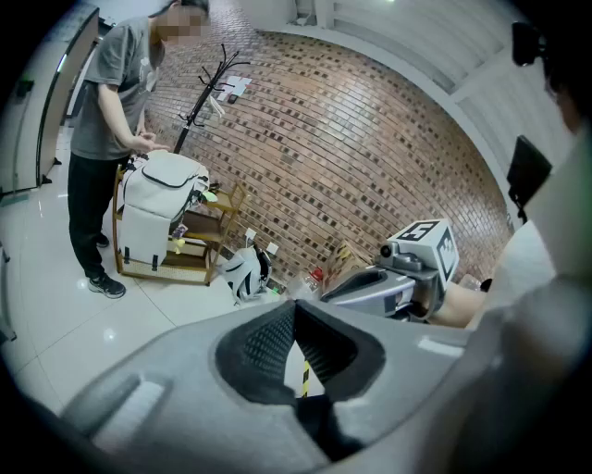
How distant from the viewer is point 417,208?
963 millimetres

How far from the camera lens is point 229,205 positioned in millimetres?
799

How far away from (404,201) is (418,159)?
391mm

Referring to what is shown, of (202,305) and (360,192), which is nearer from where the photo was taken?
(202,305)

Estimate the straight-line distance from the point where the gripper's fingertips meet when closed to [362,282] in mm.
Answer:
104

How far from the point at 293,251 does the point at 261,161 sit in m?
0.816

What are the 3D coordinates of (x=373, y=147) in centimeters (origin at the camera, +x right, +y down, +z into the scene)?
(60.4, -68.1, 91.1)

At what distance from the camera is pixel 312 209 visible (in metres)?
1.105

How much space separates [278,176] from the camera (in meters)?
1.081

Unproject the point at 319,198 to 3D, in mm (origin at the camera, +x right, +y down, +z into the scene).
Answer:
(185, -284, 1075)

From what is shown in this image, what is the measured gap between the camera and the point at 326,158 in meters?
0.991

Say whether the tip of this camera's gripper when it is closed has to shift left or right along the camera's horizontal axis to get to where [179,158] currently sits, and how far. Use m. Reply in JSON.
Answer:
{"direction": "left", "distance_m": 0.649}

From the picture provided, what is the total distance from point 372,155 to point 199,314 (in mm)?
1695

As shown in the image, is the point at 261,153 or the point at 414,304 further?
the point at 261,153

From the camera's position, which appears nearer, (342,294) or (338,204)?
(342,294)

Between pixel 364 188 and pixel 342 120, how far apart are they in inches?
22.57

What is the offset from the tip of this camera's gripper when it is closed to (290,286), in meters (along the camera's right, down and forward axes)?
(-0.055, 0.422, 1.118)

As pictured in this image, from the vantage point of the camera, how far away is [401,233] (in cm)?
17.5

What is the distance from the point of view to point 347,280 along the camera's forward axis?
6.56 inches

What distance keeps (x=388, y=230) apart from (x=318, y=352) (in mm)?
1237

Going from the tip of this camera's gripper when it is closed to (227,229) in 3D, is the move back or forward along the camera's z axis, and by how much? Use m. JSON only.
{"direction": "forward", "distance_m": 0.704}

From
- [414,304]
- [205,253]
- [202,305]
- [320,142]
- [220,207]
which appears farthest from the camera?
[205,253]

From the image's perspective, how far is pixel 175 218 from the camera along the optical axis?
1.755 feet

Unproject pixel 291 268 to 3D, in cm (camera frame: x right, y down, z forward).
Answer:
(-3.9, 31.8, 126.2)

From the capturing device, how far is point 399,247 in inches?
6.39

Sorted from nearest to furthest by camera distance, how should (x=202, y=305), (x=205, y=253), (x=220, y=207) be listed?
(x=220, y=207)
(x=202, y=305)
(x=205, y=253)

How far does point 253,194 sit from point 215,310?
95.4 centimetres
